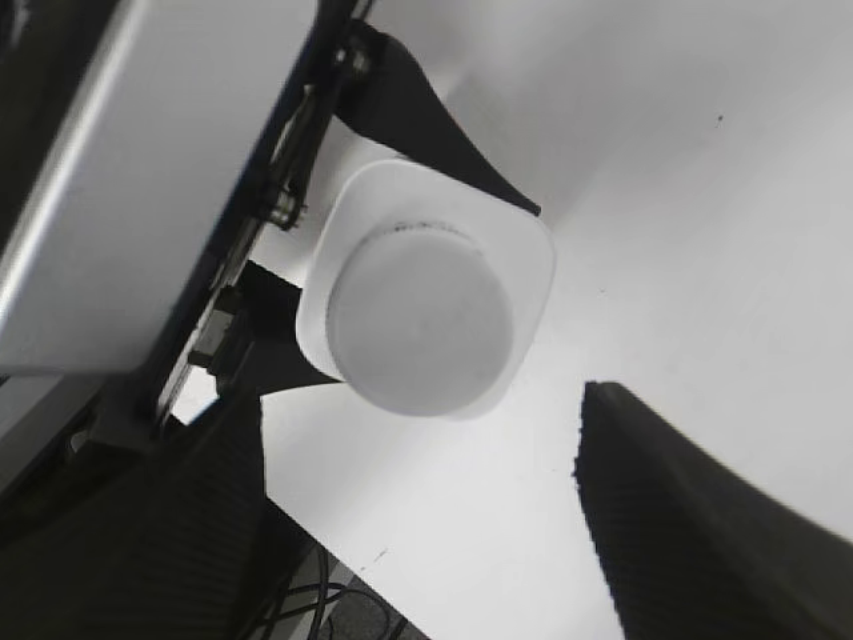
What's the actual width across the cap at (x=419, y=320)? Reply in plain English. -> The breadth of the cap at (x=419, y=320) is about 6.1 centimetres.
